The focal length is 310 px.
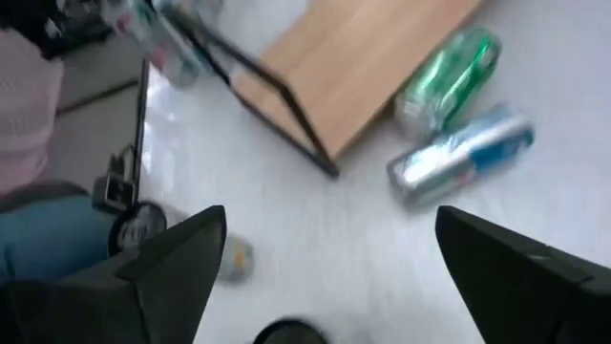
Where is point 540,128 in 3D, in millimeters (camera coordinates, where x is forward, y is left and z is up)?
(335, -259, 47)

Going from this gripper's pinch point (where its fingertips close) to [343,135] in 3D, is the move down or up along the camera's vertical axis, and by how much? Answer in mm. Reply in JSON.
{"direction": "up", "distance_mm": 60}

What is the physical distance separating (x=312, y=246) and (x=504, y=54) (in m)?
0.334

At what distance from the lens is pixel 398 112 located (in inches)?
13.61

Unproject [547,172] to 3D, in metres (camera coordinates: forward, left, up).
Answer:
(0.318, -0.252, -0.001)

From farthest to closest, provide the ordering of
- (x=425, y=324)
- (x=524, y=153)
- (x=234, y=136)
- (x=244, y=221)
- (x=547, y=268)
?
1. (x=234, y=136)
2. (x=244, y=221)
3. (x=524, y=153)
4. (x=425, y=324)
5. (x=547, y=268)

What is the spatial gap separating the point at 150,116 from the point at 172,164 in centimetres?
12.2

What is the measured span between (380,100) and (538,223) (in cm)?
20.4

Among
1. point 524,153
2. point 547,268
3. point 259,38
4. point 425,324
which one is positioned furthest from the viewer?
point 259,38

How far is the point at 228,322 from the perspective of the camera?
36.2 centimetres

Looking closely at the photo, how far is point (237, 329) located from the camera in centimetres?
35.6

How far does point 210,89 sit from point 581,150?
0.499 m

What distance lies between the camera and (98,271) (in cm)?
6.1

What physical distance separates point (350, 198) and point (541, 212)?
0.636ft

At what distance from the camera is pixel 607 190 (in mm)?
296

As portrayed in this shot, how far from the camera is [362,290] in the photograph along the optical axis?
0.331 meters

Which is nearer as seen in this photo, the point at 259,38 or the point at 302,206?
the point at 302,206

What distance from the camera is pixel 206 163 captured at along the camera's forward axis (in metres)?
0.459

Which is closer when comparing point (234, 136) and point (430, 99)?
point (430, 99)

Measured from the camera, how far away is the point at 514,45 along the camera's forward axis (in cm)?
38.1

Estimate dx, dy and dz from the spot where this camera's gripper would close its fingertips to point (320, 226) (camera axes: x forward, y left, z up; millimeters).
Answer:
(261, -8, -48)

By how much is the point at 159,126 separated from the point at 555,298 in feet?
1.809

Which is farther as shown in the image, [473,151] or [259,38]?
[259,38]

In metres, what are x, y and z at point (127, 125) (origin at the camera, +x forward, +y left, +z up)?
(0.543, 0.314, 0.081)

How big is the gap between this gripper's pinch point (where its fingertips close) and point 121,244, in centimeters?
23.3

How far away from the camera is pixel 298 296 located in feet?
1.144

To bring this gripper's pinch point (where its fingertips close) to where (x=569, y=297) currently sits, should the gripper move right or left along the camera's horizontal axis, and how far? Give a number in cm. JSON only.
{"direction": "right", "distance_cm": 4.3}
